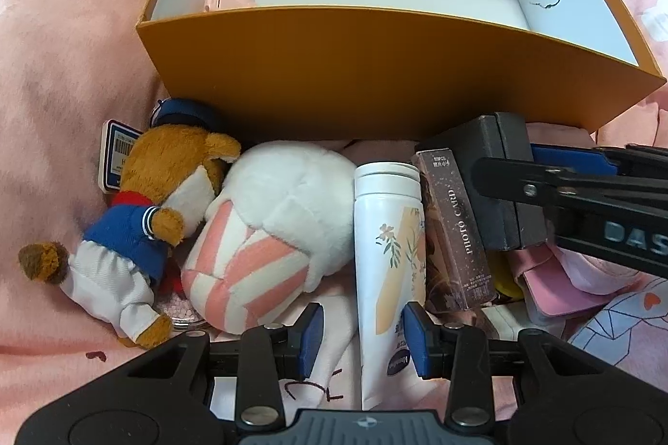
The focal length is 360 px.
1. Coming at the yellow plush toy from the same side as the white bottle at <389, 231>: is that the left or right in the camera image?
Right.
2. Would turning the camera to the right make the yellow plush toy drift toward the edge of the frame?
Yes.
